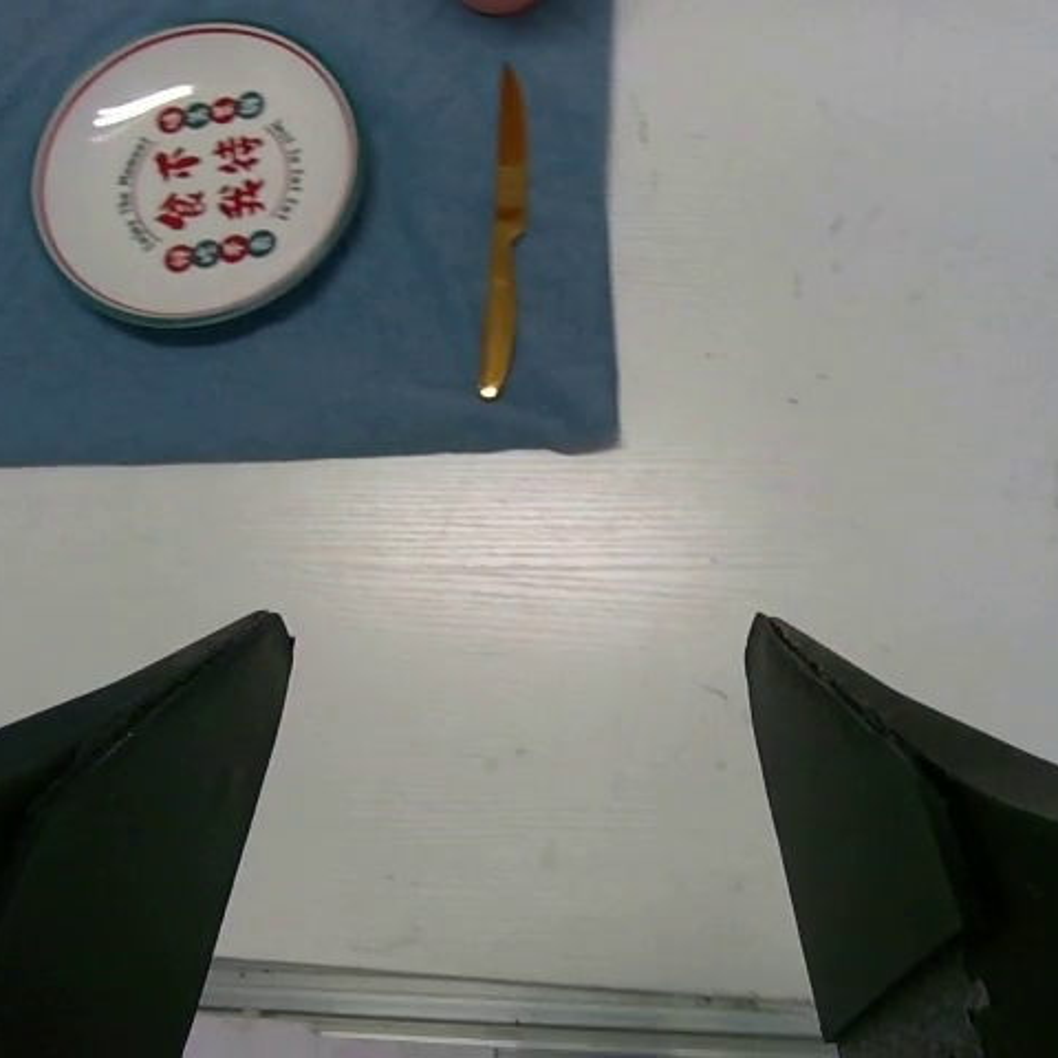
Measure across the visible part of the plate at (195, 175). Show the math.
True size ~ 19.4 cm
Edge pixels: (37, 227), (353, 122)
Size in pixels = sqrt((353 - 37)**2 + (227 - 122)**2) = 333 px
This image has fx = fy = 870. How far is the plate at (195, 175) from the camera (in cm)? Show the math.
Distance from the camera = focal length * true size / size in pixels = 870 * 19.4 / 333 = 50.7 cm
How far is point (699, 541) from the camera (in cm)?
45.3
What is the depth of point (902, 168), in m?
0.491
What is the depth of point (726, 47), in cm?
51.5
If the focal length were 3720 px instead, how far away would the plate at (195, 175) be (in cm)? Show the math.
Distance from the camera = focal length * true size / size in pixels = 3720 * 19.4 / 333 = 216.7 cm
